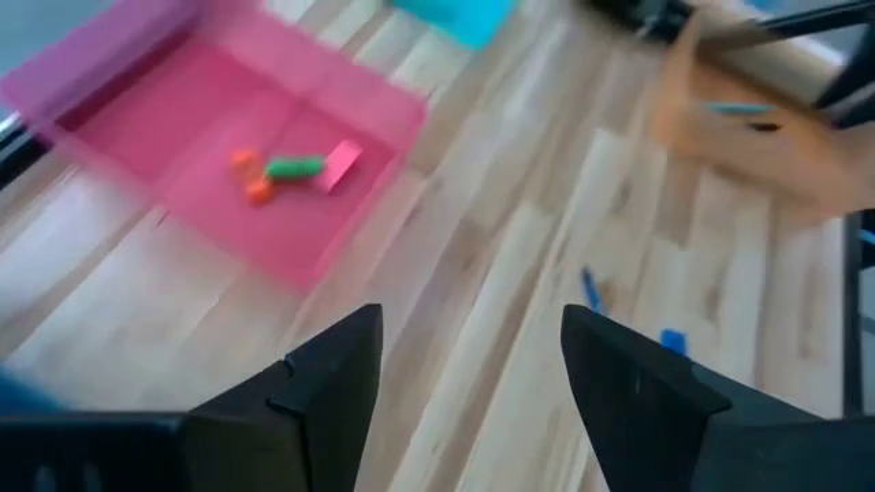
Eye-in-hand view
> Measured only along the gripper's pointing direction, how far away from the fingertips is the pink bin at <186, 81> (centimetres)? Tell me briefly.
Close to 34 cm.
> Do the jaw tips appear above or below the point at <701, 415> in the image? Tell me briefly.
In the image, the jaw tips are above the point at <701, 415>.
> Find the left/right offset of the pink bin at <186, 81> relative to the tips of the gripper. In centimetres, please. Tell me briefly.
25 cm left or so.
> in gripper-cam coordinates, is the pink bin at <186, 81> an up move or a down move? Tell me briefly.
Up, in the camera frame.
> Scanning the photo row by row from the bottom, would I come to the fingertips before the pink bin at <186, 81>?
Yes.
